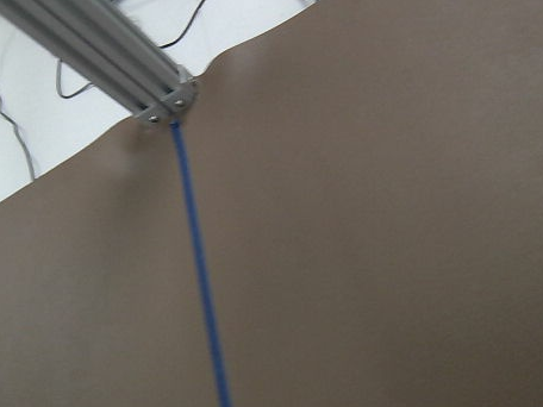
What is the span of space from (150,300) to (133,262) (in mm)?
40

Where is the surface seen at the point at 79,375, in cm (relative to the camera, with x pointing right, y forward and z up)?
(-15.4, 42.9, -13.8)

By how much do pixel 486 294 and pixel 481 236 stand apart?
3.9 centimetres

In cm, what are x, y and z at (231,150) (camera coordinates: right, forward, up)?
(-3.4, 46.3, 4.4)

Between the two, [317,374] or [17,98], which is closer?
[317,374]

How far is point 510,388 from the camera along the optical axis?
322 millimetres

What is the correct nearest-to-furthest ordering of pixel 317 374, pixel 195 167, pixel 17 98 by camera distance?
pixel 317 374 → pixel 195 167 → pixel 17 98

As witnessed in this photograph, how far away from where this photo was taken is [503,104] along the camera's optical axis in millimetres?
395

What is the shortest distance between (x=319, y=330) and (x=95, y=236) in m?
0.224

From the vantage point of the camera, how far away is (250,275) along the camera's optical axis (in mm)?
411

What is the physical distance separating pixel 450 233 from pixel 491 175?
0.049 m

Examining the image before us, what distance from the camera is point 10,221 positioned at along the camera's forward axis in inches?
20.76

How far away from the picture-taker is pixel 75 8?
403 mm

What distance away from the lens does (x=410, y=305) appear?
36.1 cm

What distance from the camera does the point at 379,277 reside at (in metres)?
0.376

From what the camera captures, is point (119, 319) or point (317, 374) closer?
point (317, 374)

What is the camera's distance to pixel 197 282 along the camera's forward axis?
42.5 cm

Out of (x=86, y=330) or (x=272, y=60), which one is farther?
(x=272, y=60)

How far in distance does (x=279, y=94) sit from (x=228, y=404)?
252 mm

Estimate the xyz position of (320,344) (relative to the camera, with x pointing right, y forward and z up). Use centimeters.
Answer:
(3.3, 37.1, -9.6)

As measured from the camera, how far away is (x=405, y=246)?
1.241 feet

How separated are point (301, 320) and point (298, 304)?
1.2cm

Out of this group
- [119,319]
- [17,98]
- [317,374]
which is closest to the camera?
[317,374]
